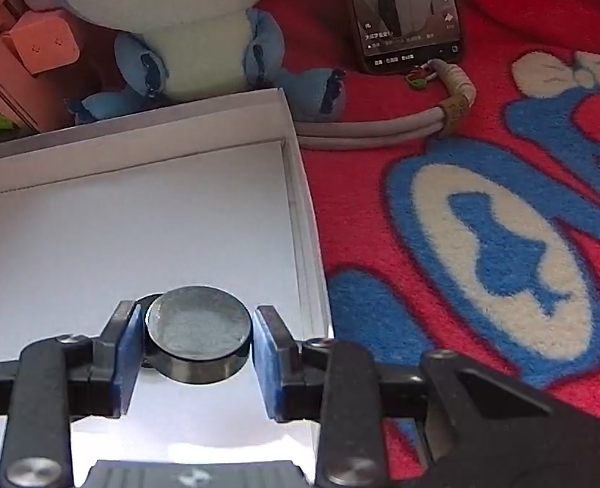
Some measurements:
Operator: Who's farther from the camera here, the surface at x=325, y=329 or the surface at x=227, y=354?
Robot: surface at x=325, y=329
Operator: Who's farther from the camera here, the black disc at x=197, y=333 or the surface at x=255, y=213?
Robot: surface at x=255, y=213
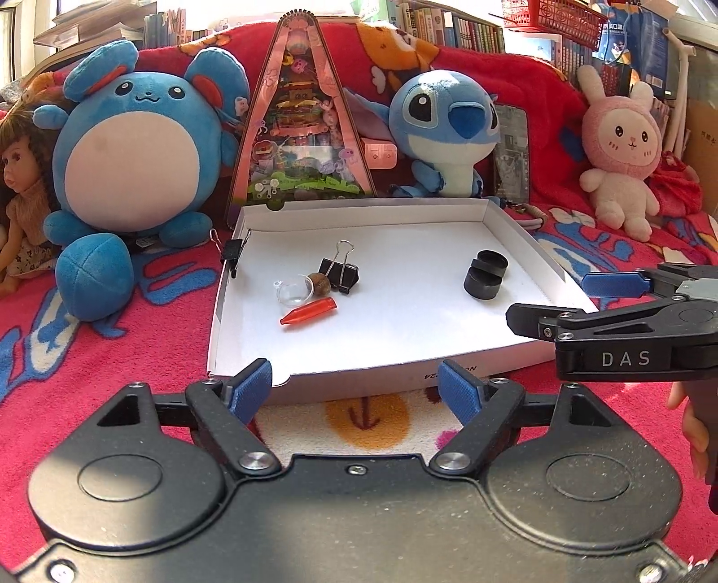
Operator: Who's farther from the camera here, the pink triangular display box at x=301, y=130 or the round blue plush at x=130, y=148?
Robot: pink triangular display box
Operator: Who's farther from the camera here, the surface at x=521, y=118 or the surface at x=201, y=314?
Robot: surface at x=521, y=118
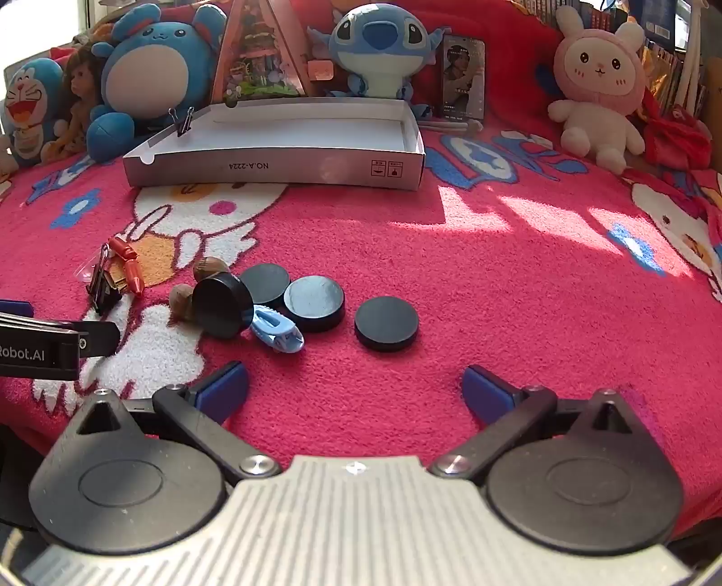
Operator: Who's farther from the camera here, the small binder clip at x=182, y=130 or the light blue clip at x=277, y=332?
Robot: small binder clip
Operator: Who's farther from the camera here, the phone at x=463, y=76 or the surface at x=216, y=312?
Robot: phone at x=463, y=76
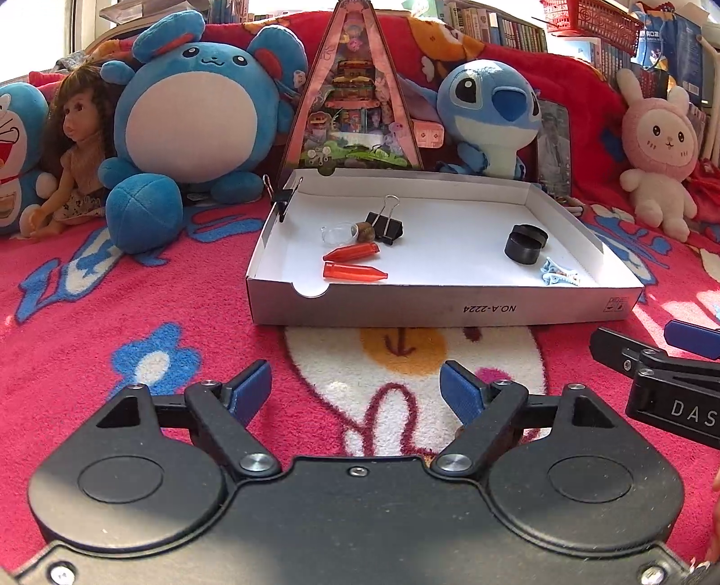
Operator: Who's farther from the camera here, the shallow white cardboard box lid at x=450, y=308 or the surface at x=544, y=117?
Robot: surface at x=544, y=117
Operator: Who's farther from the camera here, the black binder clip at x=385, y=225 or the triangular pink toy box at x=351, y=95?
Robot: triangular pink toy box
